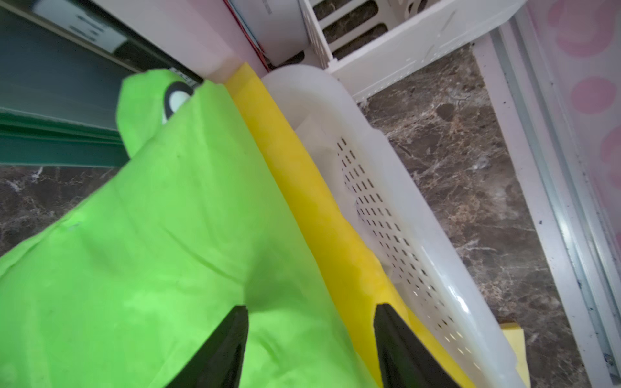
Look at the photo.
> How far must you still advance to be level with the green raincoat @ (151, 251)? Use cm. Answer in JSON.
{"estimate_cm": 1.5}
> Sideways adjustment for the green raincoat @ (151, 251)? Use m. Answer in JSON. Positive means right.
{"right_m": -0.072}
